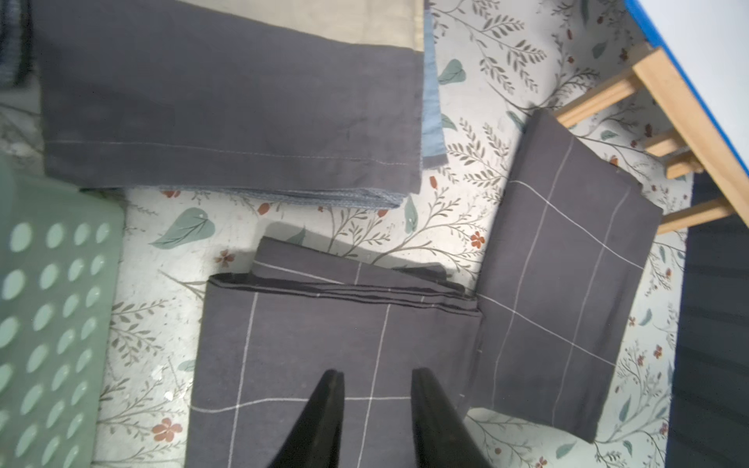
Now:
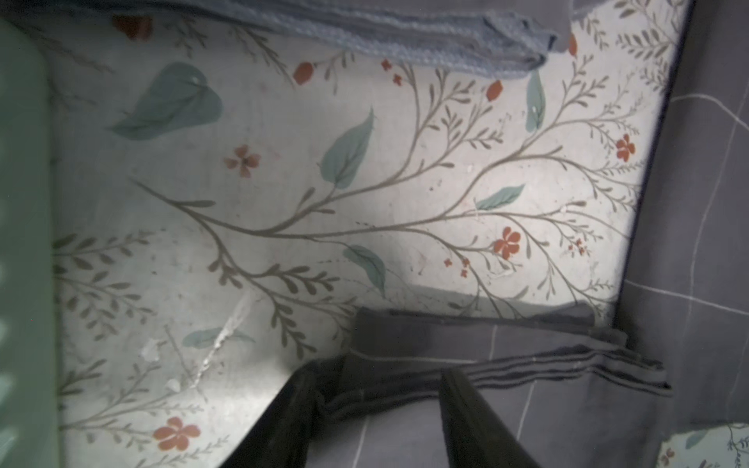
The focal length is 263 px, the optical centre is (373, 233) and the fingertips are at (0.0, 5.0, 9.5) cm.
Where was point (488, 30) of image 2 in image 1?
[364, 192]
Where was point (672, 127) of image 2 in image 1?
[502, 210]
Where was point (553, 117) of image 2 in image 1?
[423, 224]
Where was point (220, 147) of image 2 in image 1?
[212, 251]
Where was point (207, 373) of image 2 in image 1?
[190, 388]
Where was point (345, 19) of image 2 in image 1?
[283, 192]
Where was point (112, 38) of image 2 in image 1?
[158, 198]
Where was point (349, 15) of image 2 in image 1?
[285, 191]
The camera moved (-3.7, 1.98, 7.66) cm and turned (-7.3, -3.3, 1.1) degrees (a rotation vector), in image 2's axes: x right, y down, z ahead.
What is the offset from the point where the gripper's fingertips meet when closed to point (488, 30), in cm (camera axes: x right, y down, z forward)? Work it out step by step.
Match in image 1: (364, 192)
Lens distortion: small
Without the rotation = (364, 192) rotated by (7.3, 3.3, -1.1) degrees = (378, 157)
Disparity in y = 157 - 30 = 127 px
Pixels from centre = 157 - 233 = -76 px
Depth = (focal length * move down - pixels from centre * move ahead) / disparity = (263 * 1.98 - (-76) * 7.66) / 127 = (520.74 - (-582.16)) / 127 = 1102.9 / 127 = 8.7 cm
Right of the camera ≈ 3.8 cm
Down from the camera ≈ -6.3 cm
Offset = (right, down, depth) - fingertips = (3.8, -6.3, 8.7) - (0.0, 5.0, 9.5) = (3.8, -11.3, -0.8) cm
Is that point where the fingertips would close? no
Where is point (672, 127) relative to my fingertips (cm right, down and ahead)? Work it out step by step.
Match in image 1: (502, 210)
Lens distortion: small
Without the rotation = (502, 210) rotated by (7.3, 3.3, -1.1) degrees = (523, 172)
Disparity in x = 523 - 672 = -149 px
Pixels from centre = 523 - 373 = 150 px
Depth = (focal length * move right - pixels from centre * move ahead) / disparity = (263 * (-3.7) - 150 * 7.66) / (-149) = (-973.1 - 1149) / (-149) = -2122.1 / (-149) = 14.2 cm
Right of the camera ≈ 16.3 cm
Down from the camera ≈ -5.4 cm
Offset = (right, down, depth) - fingertips = (16.3, -5.4, 14.2) - (0.0, 5.0, 9.5) = (16.3, -10.4, 4.7) cm
Is that point where the fingertips would close? no
